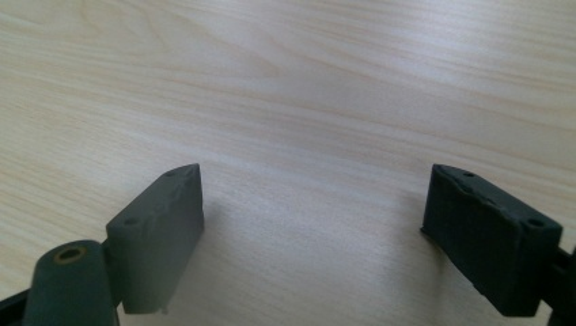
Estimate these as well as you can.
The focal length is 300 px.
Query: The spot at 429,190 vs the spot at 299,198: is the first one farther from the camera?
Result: no
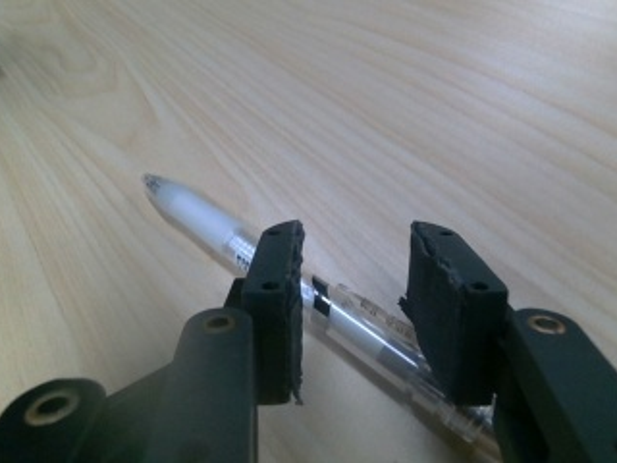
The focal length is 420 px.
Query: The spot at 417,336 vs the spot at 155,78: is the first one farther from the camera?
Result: no
